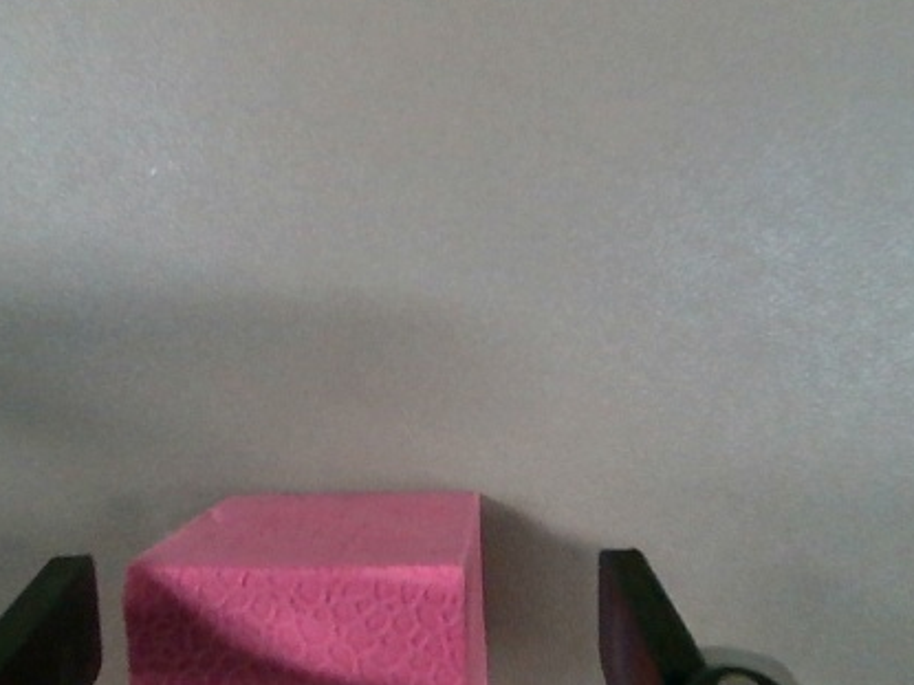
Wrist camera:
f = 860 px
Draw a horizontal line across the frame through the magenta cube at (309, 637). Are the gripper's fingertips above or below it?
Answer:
Above.
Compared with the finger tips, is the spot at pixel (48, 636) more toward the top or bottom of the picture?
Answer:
Bottom.
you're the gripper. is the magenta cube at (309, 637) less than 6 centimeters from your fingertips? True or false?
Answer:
True.
